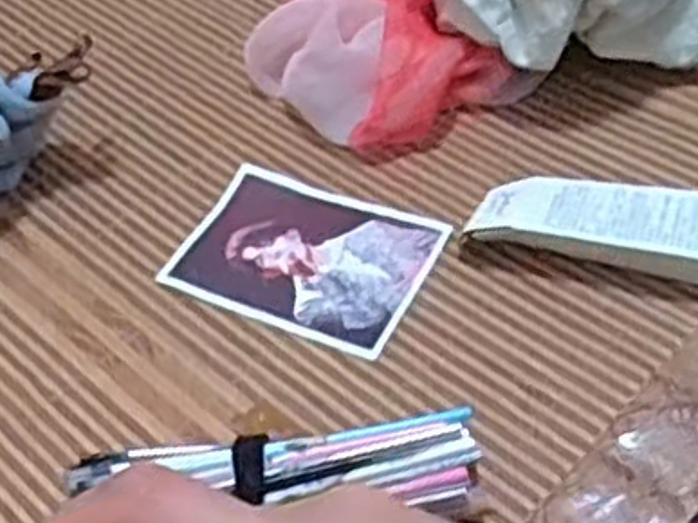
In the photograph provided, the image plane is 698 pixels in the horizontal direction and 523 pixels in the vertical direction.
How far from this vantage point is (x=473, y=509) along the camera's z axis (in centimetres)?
36.6

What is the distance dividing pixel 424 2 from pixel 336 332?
7.25 inches

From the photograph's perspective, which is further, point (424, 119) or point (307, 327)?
point (424, 119)

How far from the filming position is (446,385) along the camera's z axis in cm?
42.9

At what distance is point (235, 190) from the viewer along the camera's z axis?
51.4 centimetres

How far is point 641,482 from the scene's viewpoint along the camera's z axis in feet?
1.254

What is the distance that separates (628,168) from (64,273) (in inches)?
9.95

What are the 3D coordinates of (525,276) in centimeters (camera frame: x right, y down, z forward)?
(7.3, 0.6, 45.8)

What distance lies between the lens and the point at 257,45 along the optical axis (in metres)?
0.553

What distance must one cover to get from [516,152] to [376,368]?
0.136m

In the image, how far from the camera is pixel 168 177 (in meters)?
0.530

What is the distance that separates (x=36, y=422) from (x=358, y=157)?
0.186 m

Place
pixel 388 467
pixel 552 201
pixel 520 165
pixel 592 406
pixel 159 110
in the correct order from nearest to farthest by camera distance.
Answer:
1. pixel 388 467
2. pixel 592 406
3. pixel 552 201
4. pixel 520 165
5. pixel 159 110

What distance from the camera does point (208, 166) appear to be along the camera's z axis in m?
0.531

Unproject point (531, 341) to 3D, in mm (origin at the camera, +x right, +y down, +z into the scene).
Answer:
(71, 31, 434)

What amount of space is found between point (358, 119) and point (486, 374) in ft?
0.472

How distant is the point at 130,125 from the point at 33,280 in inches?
4.00

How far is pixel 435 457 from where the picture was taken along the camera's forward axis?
1.213ft

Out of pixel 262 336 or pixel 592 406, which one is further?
pixel 262 336

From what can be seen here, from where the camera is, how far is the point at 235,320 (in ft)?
1.523

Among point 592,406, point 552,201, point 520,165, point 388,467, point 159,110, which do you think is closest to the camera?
point 388,467

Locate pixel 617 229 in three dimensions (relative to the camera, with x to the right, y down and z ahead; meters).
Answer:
(0.105, -0.012, 0.430)

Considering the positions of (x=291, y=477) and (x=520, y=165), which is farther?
(x=520, y=165)
